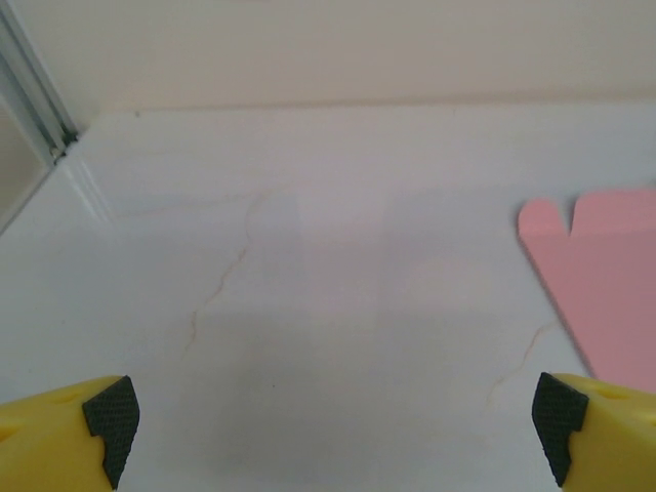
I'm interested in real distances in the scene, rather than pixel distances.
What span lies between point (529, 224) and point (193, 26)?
0.367m

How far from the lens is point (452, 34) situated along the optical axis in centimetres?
40.6

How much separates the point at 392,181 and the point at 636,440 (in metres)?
0.309

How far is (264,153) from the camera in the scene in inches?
15.63

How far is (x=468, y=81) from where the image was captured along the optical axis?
0.439 m

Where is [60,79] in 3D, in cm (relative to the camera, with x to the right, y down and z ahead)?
(-29.5, -18.3, 44.0)

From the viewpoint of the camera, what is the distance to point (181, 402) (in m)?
0.227

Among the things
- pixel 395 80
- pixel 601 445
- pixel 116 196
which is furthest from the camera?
pixel 395 80

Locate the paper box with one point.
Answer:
(605, 297)

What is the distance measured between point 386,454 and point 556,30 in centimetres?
42.9

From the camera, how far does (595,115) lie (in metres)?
0.430

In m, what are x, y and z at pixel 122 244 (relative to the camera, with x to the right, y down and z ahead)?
(-0.162, -0.001, 0.315)

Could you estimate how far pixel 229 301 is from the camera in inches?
10.80

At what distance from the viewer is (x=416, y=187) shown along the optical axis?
0.354m

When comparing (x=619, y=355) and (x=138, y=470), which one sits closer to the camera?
(x=138, y=470)

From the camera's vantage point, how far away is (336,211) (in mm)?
335

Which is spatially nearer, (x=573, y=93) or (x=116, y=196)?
(x=116, y=196)

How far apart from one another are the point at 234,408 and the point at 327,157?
0.811ft
